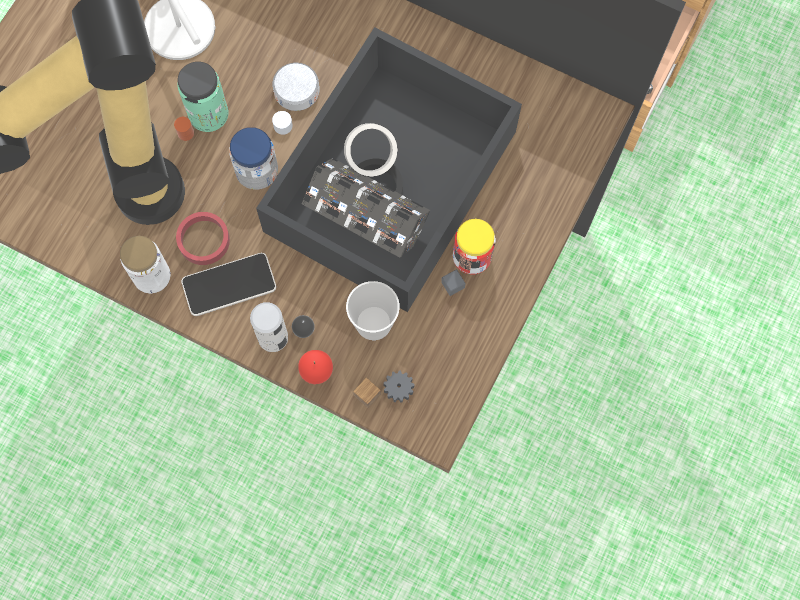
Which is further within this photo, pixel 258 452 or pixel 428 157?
pixel 258 452

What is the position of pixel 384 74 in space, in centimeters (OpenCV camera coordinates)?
(-2.9, -42.1, 238.0)

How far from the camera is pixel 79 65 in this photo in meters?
1.790

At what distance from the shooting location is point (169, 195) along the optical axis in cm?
227.4

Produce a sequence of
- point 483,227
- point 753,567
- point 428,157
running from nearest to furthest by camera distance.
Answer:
1. point 483,227
2. point 428,157
3. point 753,567

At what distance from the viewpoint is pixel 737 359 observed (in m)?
2.970

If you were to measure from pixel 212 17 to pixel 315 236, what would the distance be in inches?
20.89

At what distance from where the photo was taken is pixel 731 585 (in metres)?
2.821

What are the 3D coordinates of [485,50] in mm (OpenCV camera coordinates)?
(161, -470, 2399)

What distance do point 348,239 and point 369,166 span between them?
140mm

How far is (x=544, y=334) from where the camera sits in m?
2.985

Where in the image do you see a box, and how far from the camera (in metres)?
(365, 207), 2.196 metres

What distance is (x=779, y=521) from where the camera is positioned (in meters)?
2.862

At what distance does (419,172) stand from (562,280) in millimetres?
805

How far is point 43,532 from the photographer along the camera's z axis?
112.13 inches

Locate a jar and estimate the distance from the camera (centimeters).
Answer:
(145, 264), 213.6 centimeters

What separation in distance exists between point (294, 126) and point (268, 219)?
240 millimetres

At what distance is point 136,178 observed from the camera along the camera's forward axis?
2.115 metres
